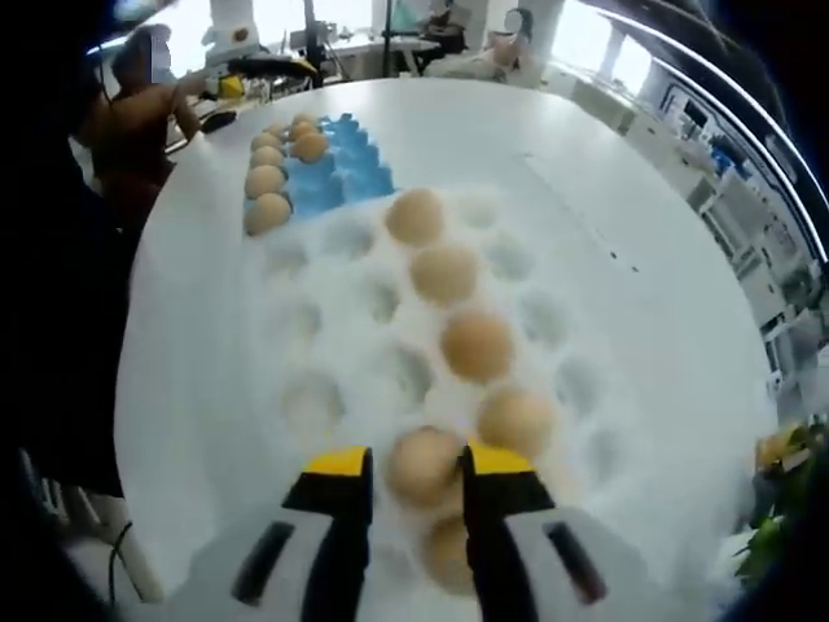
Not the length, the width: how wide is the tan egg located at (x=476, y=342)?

My estimate is 39 mm.

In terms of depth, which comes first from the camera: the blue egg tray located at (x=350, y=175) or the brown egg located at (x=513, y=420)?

The nearer one is the brown egg.

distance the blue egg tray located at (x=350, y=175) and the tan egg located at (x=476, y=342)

Roughly 192 mm in a straight line.

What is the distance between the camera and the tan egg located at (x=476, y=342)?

146 mm, roughly.

